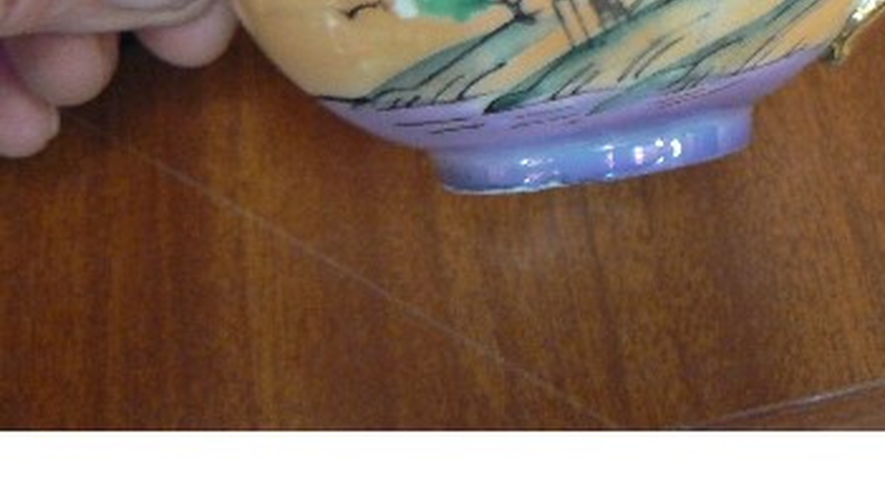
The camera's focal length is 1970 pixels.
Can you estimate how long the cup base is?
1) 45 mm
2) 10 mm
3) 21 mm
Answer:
1
